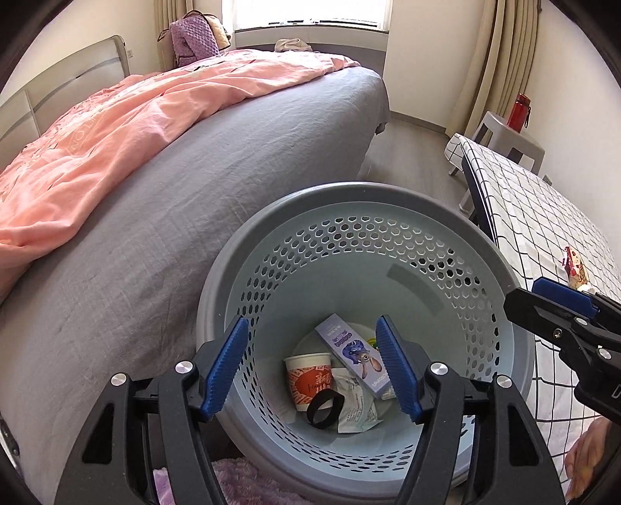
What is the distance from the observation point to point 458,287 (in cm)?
22.8

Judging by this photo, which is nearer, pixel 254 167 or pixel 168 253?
pixel 168 253

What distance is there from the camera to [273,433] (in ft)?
0.40

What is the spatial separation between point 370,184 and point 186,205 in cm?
17.5

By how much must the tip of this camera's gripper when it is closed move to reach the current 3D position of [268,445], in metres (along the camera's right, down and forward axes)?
(-0.023, 0.060, -0.032)

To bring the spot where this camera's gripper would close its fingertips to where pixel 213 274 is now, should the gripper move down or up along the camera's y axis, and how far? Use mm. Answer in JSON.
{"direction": "up", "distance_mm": 28}

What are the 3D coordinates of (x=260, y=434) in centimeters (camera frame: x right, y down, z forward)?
(-2.7, 9.1, 10.3)

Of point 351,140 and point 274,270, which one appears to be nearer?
point 274,270

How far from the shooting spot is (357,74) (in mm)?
620

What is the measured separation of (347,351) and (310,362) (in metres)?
0.06

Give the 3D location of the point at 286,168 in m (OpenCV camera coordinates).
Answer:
(-0.029, -0.114, 0.263)

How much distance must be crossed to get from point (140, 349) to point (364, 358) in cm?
27.4

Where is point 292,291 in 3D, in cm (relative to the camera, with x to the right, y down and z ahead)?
(-2.2, 3.0, 27.9)

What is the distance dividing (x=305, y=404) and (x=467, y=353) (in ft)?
0.71

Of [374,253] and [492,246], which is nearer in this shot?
[492,246]

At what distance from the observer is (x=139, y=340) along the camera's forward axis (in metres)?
0.13

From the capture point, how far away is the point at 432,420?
0.05 meters

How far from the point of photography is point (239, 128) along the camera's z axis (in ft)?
0.87

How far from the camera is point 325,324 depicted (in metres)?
0.37

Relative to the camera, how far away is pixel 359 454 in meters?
0.16

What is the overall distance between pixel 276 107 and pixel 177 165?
200mm

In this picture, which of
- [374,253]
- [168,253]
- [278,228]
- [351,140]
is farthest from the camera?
[351,140]

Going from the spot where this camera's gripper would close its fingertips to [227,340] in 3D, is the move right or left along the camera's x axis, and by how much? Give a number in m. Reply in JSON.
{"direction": "left", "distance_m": 0.036}

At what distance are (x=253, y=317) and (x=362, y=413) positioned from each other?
0.21m

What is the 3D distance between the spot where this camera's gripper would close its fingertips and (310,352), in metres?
0.25

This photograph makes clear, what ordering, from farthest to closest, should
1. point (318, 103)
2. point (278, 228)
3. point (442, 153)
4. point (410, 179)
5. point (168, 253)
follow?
point (442, 153)
point (410, 179)
point (318, 103)
point (278, 228)
point (168, 253)

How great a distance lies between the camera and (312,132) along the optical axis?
1.033 feet
